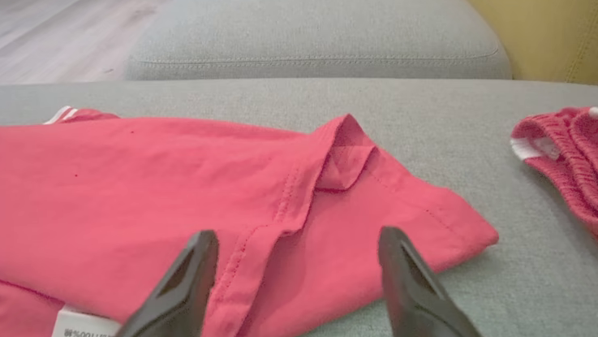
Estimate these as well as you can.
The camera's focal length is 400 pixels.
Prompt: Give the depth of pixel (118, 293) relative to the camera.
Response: 0.148 meters.

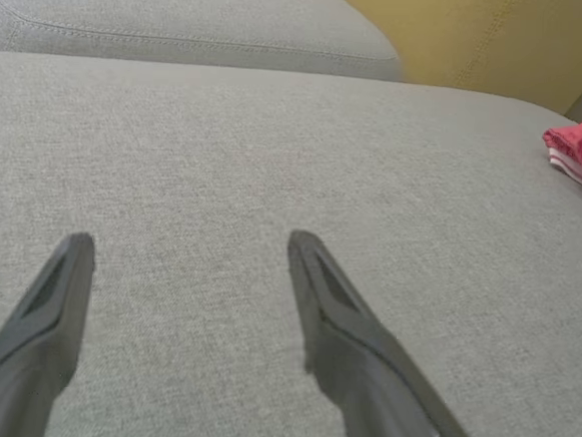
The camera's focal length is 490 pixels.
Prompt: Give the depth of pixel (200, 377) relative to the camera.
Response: 0.154 meters.

